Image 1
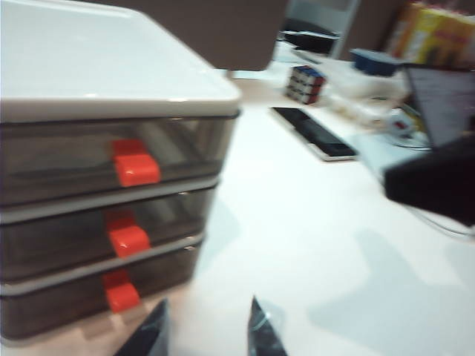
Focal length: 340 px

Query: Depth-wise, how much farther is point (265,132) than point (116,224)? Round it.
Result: approximately 35 cm
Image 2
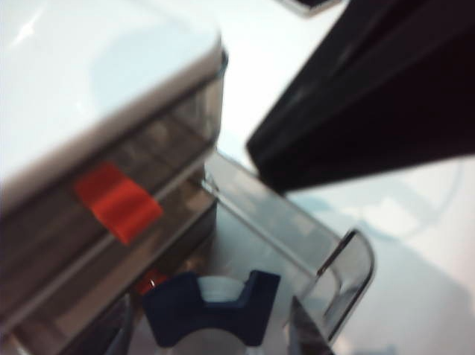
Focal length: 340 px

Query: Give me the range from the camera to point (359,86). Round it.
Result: approximately 6 cm
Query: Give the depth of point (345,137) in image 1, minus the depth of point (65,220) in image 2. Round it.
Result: 50 cm
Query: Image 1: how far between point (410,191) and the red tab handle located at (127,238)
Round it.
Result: approximately 14 cm
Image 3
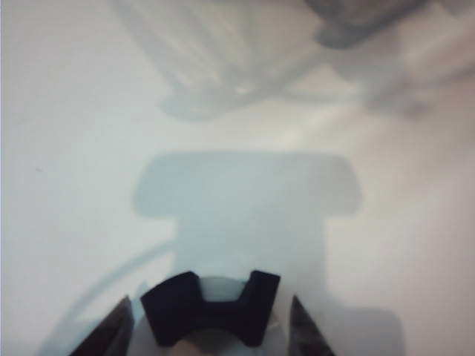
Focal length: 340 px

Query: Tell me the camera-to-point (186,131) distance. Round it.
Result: approximately 13 cm
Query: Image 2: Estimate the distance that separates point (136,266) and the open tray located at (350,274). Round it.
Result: approximately 14 cm
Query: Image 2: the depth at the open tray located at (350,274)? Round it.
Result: approximately 23 cm
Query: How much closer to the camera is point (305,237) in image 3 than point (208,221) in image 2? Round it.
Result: 9 cm
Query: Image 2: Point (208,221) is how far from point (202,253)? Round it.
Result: approximately 3 cm
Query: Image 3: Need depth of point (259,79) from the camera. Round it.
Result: approximately 14 cm
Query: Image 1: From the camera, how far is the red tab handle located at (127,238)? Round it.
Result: approximately 18 cm
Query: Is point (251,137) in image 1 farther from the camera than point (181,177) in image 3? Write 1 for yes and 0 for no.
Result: 1
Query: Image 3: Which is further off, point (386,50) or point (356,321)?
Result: point (386,50)
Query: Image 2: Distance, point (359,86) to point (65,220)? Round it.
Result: approximately 10 cm
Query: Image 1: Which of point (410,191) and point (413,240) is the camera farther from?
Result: point (413,240)
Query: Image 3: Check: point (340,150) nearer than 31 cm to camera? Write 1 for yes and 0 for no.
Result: 1
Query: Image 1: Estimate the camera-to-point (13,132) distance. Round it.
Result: approximately 13 cm
